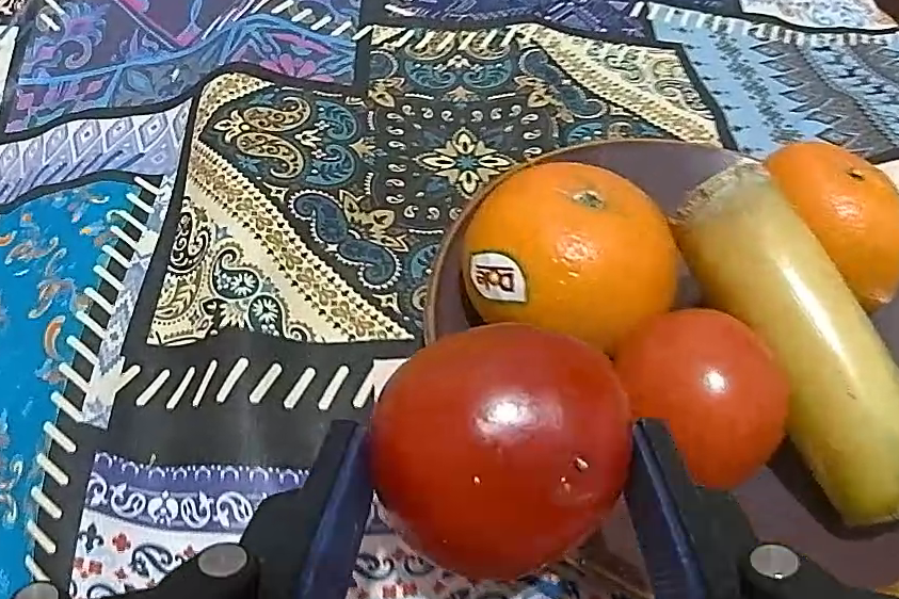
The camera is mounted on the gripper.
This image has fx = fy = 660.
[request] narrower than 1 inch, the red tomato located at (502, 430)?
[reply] No.
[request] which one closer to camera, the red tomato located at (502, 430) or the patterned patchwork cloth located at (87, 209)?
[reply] red tomato
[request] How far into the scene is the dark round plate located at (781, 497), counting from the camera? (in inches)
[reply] 6.8
